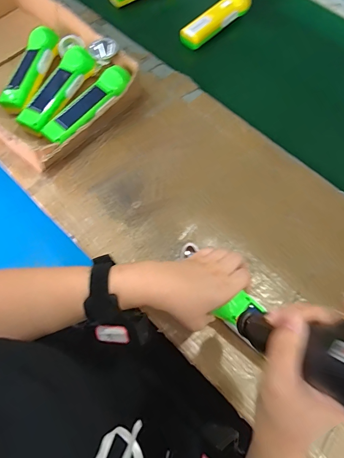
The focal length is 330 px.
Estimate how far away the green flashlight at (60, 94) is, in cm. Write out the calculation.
Opposite edges: (87, 51), (29, 129)
True size ≈ 15.7 cm
Apparent size = √((87 − 29)² + (129 − 51)²) = 97 px
Depth = focal length × true size ÷ apparent size = 330 × 15.7 ÷ 97 = 53.4 cm
